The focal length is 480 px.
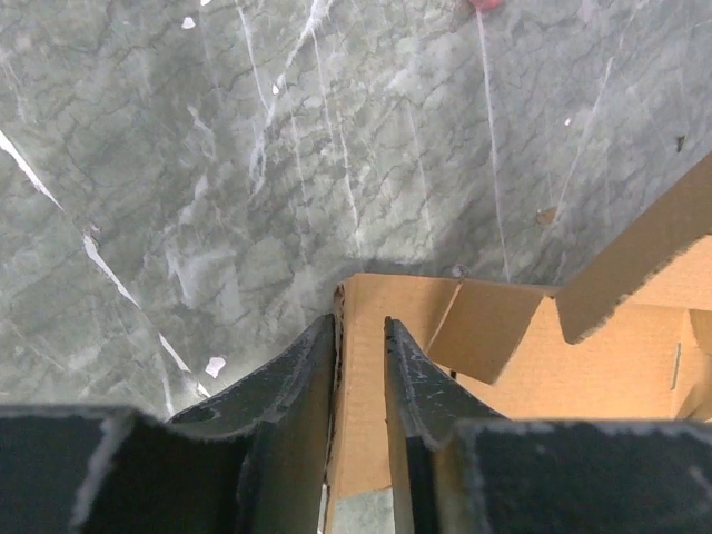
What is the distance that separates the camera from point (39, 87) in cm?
15.3

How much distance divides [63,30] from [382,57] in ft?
0.365

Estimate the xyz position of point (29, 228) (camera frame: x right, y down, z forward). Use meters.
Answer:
(-0.103, -0.012, 0.156)

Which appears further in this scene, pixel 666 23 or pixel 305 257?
pixel 666 23

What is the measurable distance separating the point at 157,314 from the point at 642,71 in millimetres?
273

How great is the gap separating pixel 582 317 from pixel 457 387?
0.058 meters

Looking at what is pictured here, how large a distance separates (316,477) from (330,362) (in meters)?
0.035

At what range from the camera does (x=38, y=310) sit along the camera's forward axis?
159 mm

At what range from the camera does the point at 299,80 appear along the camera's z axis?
0.184 meters

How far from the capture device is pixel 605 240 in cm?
25.6

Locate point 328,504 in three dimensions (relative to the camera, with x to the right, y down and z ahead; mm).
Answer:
(-11, 98, 198)

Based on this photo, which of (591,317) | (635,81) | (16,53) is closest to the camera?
(591,317)

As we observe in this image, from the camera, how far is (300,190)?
188mm

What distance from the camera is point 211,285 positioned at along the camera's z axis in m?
0.179

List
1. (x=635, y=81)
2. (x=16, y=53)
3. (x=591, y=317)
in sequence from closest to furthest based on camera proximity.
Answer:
(x=591, y=317)
(x=16, y=53)
(x=635, y=81)

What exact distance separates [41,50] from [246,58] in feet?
0.206

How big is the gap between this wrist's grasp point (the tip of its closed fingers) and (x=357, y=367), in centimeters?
5.2

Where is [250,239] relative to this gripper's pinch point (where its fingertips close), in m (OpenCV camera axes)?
(-0.041, -0.029, 0.033)

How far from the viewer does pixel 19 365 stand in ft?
0.518

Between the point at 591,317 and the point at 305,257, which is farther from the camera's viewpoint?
the point at 305,257

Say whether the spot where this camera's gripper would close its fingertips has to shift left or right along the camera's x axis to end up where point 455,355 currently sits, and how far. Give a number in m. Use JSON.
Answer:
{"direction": "right", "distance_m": 0.038}

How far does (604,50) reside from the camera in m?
0.244

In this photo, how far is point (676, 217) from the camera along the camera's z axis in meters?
0.119

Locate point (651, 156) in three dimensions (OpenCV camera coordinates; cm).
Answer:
(16.9, -6.3, 26.4)

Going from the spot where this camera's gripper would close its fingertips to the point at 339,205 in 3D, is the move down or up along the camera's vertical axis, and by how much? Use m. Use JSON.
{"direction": "up", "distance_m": 0.043}
